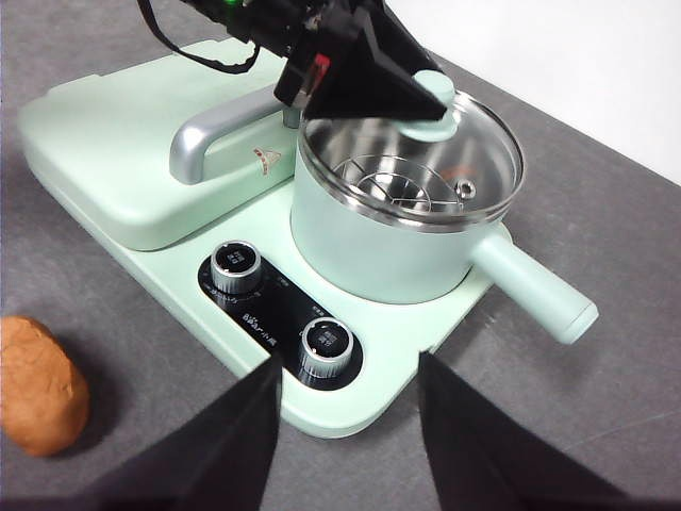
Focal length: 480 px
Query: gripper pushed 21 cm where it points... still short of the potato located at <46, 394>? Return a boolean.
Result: false
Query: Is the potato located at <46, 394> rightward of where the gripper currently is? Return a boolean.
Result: false
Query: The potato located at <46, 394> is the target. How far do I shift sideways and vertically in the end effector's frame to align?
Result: left 17.5 cm and down 10.4 cm
